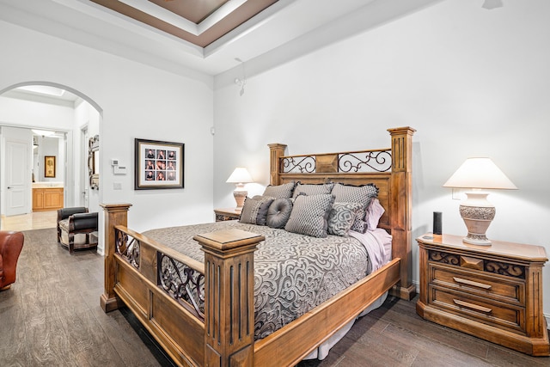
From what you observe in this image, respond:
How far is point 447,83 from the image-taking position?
2.57 meters

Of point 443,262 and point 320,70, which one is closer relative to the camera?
point 443,262

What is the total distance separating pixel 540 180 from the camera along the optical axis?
2.15 m

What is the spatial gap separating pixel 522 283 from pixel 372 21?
2883 millimetres

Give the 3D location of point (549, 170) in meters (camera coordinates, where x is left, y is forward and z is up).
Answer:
(-2.16, 2.12, 0.10)

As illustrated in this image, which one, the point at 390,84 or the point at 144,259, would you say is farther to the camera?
the point at 390,84

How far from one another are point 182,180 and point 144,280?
127 inches

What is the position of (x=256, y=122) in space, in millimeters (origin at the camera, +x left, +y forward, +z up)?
(307, 4469, 1014)

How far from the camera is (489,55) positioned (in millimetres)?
2354

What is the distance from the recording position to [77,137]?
6.42 meters

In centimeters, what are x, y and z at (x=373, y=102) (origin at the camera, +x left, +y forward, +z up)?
(-113, 309, 93)

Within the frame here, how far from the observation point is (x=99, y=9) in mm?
3410

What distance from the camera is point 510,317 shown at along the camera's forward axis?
6.18 ft

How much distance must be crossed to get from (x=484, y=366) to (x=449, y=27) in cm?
278

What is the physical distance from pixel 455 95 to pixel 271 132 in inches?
95.9

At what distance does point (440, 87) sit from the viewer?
2.62 meters

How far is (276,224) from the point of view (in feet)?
8.84

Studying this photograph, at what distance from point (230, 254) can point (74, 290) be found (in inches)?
108

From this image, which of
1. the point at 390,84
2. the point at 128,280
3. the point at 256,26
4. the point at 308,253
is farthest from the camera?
the point at 256,26

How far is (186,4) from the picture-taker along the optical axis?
3.55 meters

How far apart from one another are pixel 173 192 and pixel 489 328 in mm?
4492

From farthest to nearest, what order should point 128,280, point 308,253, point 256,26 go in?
point 256,26 > point 128,280 > point 308,253

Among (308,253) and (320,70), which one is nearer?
(308,253)
